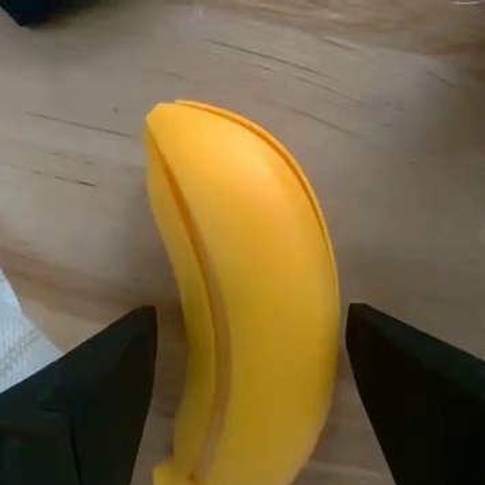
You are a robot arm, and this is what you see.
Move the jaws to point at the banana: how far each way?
left 0.005 m, up 0.011 m
